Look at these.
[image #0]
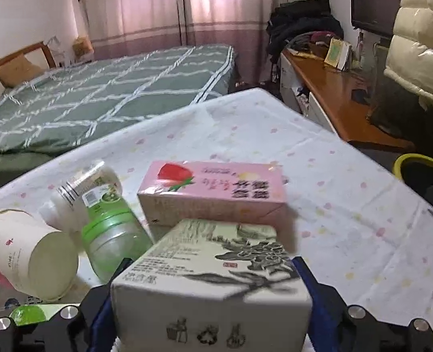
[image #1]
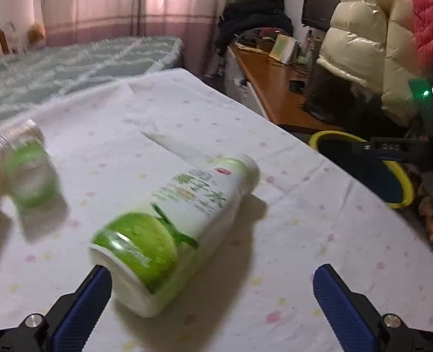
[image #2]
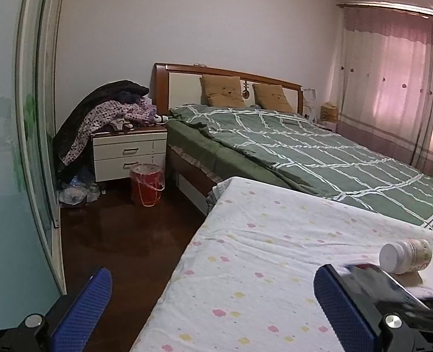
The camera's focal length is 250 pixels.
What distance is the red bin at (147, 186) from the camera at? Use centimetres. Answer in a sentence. The depth is 172.6 cm.
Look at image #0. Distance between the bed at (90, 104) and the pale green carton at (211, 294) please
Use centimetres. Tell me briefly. About 123.3 cm, straight-line.
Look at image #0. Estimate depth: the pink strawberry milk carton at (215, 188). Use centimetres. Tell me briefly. Approximately 19.9 cm.
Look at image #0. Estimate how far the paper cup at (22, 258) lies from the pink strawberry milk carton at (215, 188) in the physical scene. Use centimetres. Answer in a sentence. It comes to 15.6 cm.
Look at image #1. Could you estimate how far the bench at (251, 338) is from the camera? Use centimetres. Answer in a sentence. It's 13.2 cm away.
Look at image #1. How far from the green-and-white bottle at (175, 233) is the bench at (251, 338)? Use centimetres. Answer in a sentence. I'd say 8.5 cm.
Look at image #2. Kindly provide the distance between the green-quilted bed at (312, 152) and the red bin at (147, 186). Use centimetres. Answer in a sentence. The distance is about 118.1 cm.
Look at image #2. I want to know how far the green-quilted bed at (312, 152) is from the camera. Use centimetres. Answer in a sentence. It's 159.4 cm away.
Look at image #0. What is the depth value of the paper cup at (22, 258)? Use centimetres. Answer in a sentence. That's 12.0 cm.
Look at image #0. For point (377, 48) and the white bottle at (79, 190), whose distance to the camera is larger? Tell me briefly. Point (377, 48), I'd say.
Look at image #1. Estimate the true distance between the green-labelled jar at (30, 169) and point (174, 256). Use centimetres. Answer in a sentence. My estimate is 15.0 cm.
